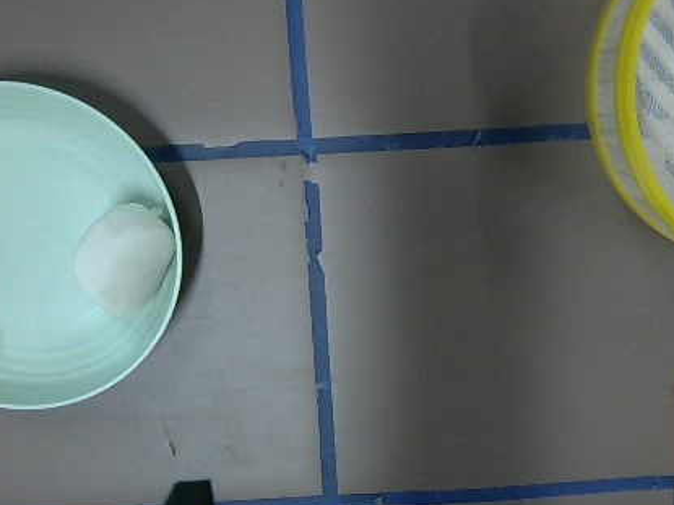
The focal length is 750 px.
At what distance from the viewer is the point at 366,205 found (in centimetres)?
47.4

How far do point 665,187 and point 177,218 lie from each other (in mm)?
298

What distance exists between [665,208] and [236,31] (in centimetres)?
26.9

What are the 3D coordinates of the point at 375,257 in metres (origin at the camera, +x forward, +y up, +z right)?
(0.481, -0.003, 0.025)

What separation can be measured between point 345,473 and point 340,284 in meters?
0.13

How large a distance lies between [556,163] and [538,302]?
91 millimetres

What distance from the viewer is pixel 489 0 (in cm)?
44.4

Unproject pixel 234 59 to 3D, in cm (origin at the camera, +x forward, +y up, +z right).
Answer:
(45.9, 11.8, -6.2)

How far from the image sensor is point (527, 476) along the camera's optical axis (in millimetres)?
506

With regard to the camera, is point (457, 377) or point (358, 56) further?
point (457, 377)

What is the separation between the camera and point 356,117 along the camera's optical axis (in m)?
0.46

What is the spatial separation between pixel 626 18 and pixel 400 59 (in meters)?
0.13

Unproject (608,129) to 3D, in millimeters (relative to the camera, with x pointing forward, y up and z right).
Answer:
(415, 70, 153)

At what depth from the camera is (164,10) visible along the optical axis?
17.92 inches

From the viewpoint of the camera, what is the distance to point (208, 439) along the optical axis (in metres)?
0.51

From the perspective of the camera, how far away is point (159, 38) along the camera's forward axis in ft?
1.51

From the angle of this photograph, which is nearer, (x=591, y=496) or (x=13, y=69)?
(x=13, y=69)

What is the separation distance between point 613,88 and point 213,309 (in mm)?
278

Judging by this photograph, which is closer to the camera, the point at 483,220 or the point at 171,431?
the point at 483,220

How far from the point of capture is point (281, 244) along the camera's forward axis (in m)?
0.48

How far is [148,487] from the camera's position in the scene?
1.708ft
